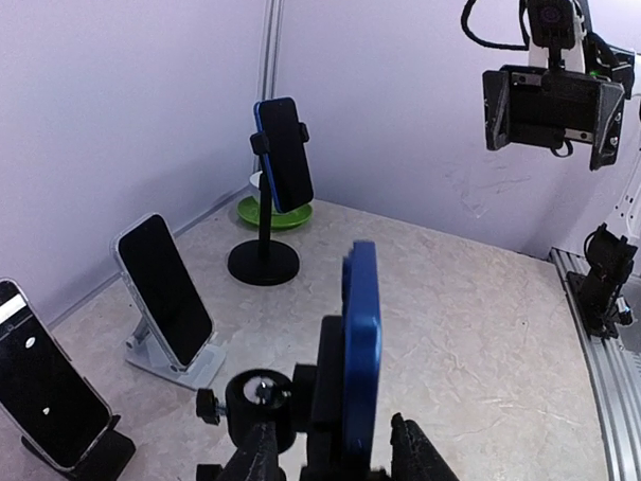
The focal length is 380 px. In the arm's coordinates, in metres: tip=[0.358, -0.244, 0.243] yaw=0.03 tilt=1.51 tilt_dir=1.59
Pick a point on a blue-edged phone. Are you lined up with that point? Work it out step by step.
Blue-edged phone: at (360, 452)
Where the gripper would land if lowered straight down: (334, 437)
Gap right in the picture ≈ 0.006 m
Gap up in the picture ≈ -0.008 m
Picture right, in the arm's axes = (cos(yaw), sin(yaw)) = (cos(0.03), sin(0.03)) = (1.000, 0.030)
Picture up, in the arm's axes = (-sin(yaw), cos(yaw)) = (-0.030, 1.000)
Move = gap right × picture right + gap up × picture up = 0.006 × (1.000, 0.030) + (-0.008) × (-0.030, 1.000) = (0.006, -0.008) m
Target = tip + move = (0.358, -0.244) + (0.006, -0.008) = (0.364, -0.252) m
Distance to move = √(0.006² + (-0.008)²) = 0.010 m
Lined up (within 0.02 m)? 0.010 < 0.02, so yes
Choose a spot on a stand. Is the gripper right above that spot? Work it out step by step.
Stand: at (99, 470)
Where the gripper would land if lowered straight down: (334, 437)
Gap right in the picture ≈ -0.189 m
Gap up in the picture ≈ 0.067 m, after correcting for the viewing angle (in raw pixels, the point is below the landing spot)
Picture right, in the arm's axes = (cos(yaw), sin(yaw)) = (cos(0.03), sin(0.03)) = (1.000, 0.030)
Picture up, in the arm's axes = (-sin(yaw), cos(yaw)) = (-0.030, 1.000)
Move = gap right × picture right + gap up × picture up = -0.189 × (1.000, 0.030) + 0.067 × (-0.030, 1.000) = (-0.191, 0.061) m
Target = tip + move = (0.358, -0.244) + (-0.191, 0.061) = (0.167, -0.183) m
Distance to move = √((-0.191)² + 0.061²) = 0.201 m
Lined up (within 0.02 m)? 0.201 ≥ 0.02, so no
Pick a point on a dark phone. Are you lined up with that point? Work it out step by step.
Dark phone: at (287, 171)
Where the gripper would land if lowered straight down: (334, 437)
Gap right in the picture ≈ -0.046 m
Gap up in the picture ≈ 0.405 m
Picture right, in the arm's axes = (cos(yaw), sin(yaw)) = (cos(0.03), sin(0.03)) = (1.000, 0.030)
Picture up, in the arm's axes = (-sin(yaw), cos(yaw)) = (-0.030, 1.000)
Move = gap right × picture right + gap up × picture up = -0.046 × (1.000, 0.030) + 0.405 × (-0.030, 1.000) = (-0.058, 0.404) m
Target = tip + move = (0.358, -0.244) + (-0.058, 0.404) = (0.300, 0.160) m
Distance to move = √((-0.058)² + 0.404²) = 0.408 m
Lined up (within 0.02 m)? 0.408 ≥ 0.02, so no
